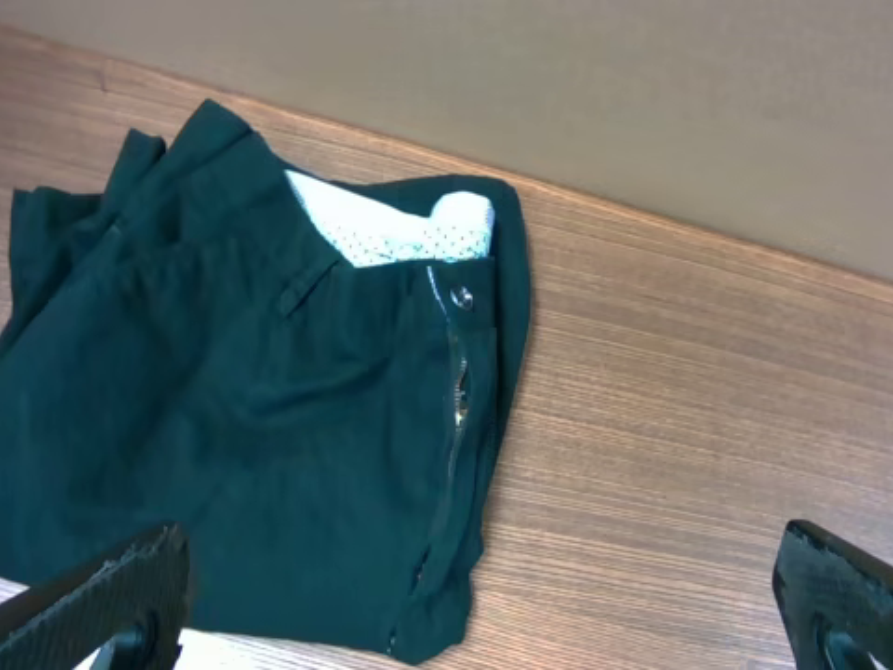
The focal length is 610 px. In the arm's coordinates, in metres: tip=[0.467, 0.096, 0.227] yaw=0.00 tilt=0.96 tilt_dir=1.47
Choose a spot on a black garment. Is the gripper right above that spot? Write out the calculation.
Black garment: at (246, 389)
Where the gripper would land: (419, 621)
Gap right in the image ≈ -0.097 m
Gap up in the image ≈ 0.110 m
Image right, in the arm's axes = (cos(yaw), sin(yaw)) = (cos(0.00), sin(0.00)) = (1.000, 0.000)
Image up, in the arm's axes = (-sin(yaw), cos(yaw)) = (0.000, 1.000)
Move = gap right × image right + gap up × image up = -0.097 × (1.000, 0.000) + 0.110 × (0.000, 1.000) = (-0.097, 0.110) m
New position = tip + move = (0.467, 0.096) + (-0.097, 0.110) = (0.370, 0.206) m
Distance to move = √((-0.097)² + 0.110²) = 0.147 m
Lined up (within 0.02 m)? 0.147 ≥ 0.02, so no
